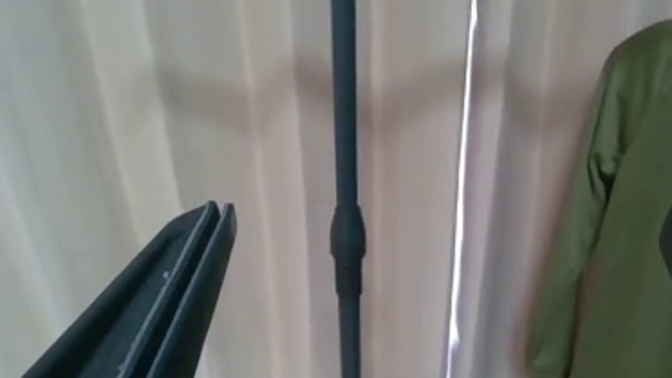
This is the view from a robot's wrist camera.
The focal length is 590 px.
depth of the spot at pixel [604, 111] = 54.5 cm
the spot at pixel [161, 33] to the spot at pixel [604, 111] straight line = 47.3 cm
depth reading for the spot at pixel [273, 342] = 86.1 cm
